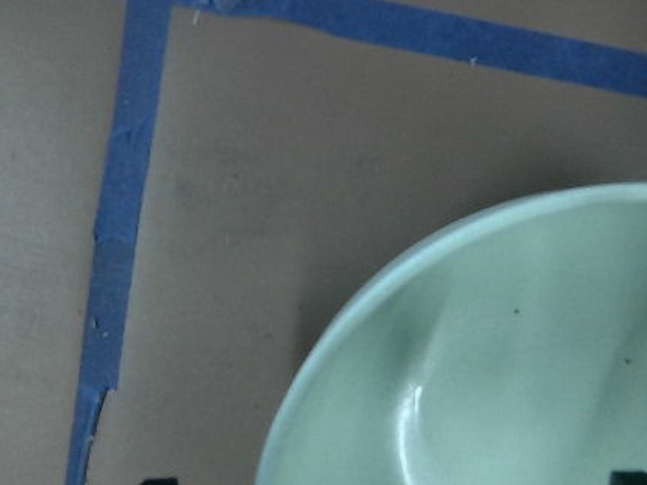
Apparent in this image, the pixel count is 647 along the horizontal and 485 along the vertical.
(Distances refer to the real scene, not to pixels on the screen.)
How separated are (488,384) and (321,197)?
0.065m

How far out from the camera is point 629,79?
0.168 meters

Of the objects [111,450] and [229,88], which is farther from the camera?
[111,450]

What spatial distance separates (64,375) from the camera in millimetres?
184

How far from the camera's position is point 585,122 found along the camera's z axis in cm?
17.0

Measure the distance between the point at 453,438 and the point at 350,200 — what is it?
68 mm

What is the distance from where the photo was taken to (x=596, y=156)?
6.79 inches

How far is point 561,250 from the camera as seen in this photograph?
165 mm

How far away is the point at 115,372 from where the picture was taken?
184mm

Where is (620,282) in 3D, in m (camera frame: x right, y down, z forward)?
(0.072, 0.010, 0.169)

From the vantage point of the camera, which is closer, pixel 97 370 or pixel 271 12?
pixel 271 12

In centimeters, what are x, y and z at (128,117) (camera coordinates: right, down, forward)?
(-4.7, -3.0, 16.9)

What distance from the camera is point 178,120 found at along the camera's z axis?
169 mm

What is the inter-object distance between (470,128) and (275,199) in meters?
0.051

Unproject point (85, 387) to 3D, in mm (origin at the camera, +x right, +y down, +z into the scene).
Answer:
(-62, 38, 185)

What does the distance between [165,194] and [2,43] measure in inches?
2.00

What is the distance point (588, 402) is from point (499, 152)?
0.228 feet

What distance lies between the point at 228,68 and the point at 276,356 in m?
0.074

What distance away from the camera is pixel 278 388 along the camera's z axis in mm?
187

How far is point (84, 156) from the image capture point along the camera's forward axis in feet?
0.562

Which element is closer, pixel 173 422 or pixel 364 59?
pixel 364 59
